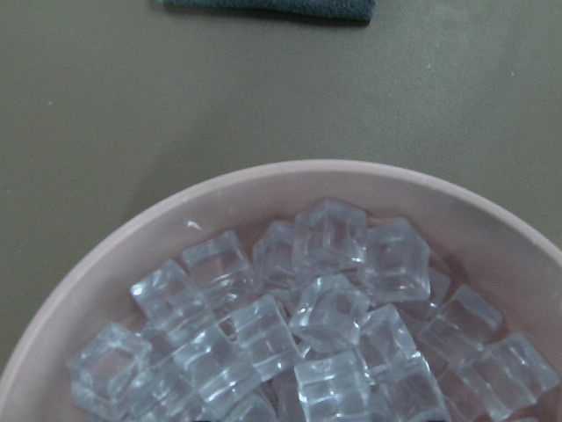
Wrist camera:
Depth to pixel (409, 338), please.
Estimated at 16.4 cm.
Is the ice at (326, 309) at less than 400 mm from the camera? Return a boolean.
True
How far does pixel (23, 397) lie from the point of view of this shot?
It's roughly 12.1 cm from the lens.
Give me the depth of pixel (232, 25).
Looks like 22.9 cm.
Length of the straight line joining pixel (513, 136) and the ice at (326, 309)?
It's about 14.9 cm.
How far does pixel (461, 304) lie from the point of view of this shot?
The depth is 16.0 cm.
